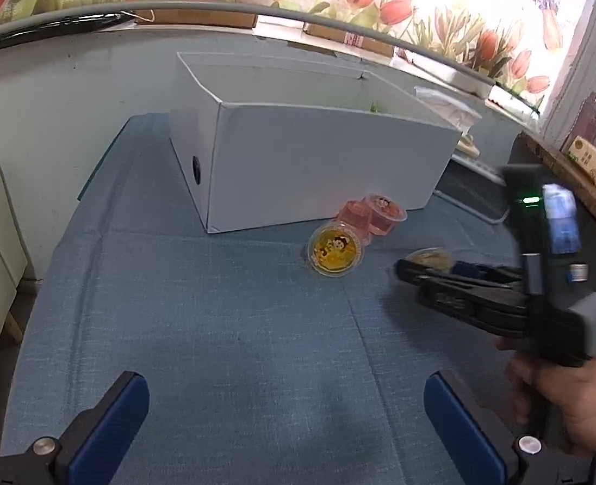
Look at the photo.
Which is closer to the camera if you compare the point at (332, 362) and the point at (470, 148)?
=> the point at (332, 362)
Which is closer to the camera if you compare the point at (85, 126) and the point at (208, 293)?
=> the point at (208, 293)
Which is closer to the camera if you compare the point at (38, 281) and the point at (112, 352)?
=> the point at (112, 352)
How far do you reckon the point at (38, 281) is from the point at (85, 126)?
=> 53.8 centimeters
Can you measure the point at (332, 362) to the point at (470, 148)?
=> 41.9 centimeters
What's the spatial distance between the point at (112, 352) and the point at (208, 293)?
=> 8.5 centimeters
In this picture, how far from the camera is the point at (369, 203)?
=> 33.4 centimeters
